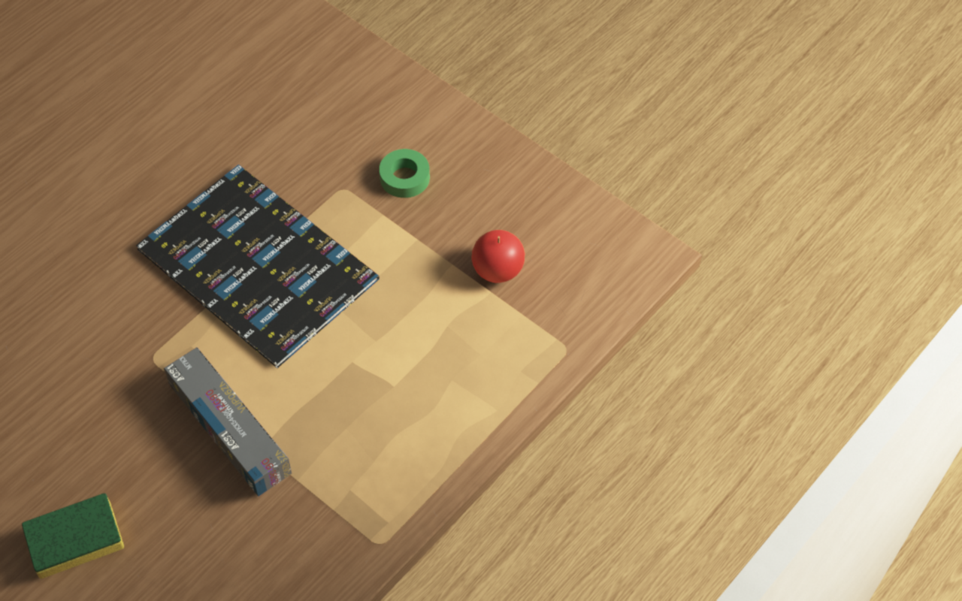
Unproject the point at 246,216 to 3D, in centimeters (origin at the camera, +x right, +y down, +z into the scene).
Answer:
(-28.0, -10.0, 181.5)

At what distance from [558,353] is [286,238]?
35.2 centimetres

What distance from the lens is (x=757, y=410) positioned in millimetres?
2649

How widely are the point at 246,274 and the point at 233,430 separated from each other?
0.222 metres

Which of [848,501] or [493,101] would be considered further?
[493,101]

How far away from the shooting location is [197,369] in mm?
1668

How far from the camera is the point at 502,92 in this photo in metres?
3.034

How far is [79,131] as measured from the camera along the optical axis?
1896mm

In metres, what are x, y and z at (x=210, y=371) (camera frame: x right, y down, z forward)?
(-0.297, 0.078, 1.667)

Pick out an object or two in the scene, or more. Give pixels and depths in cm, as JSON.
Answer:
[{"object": "sponge", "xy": [72, 536], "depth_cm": 157.6}]

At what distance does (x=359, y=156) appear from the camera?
1878 mm

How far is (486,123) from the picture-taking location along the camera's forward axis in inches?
75.11

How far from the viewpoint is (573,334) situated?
1.741 m

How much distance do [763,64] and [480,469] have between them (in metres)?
1.677

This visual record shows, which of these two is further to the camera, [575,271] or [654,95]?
[654,95]

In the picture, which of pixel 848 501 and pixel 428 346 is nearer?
pixel 848 501

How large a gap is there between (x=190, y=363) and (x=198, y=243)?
184mm

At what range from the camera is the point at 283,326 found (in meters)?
1.733
